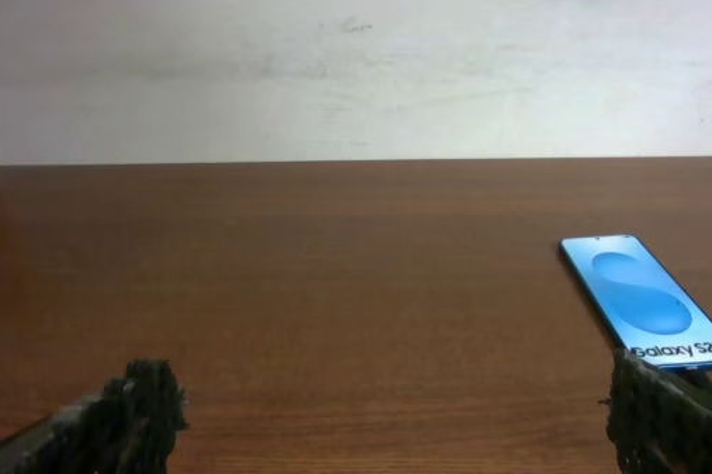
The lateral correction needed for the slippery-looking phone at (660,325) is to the right.
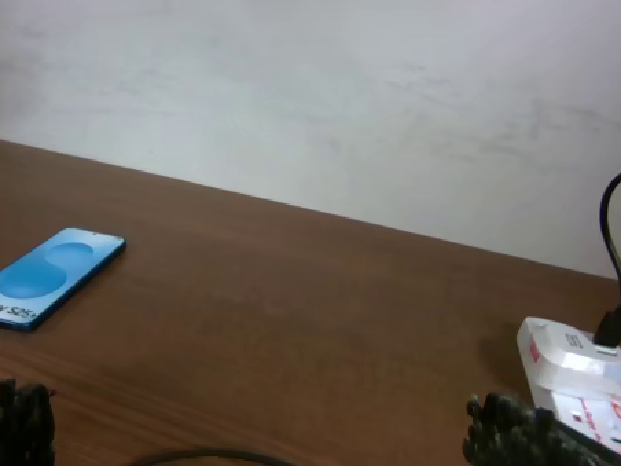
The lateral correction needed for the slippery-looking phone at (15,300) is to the left.
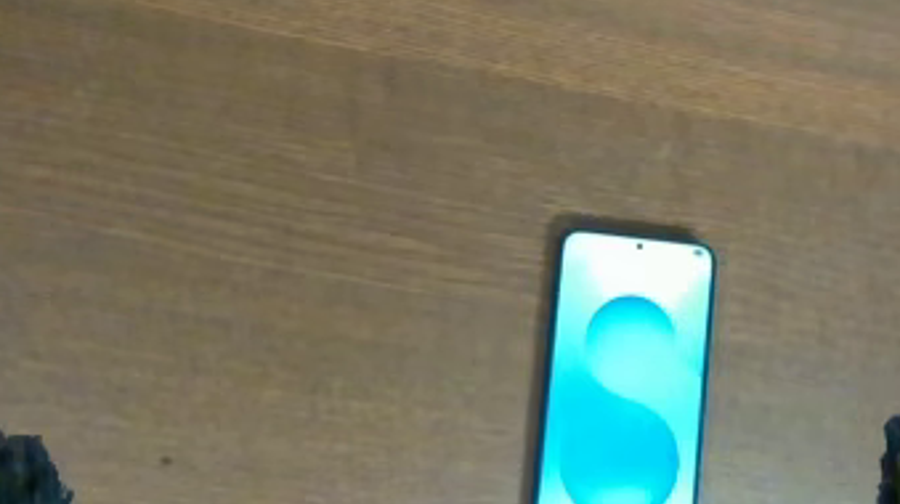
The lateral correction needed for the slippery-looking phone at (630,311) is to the right.
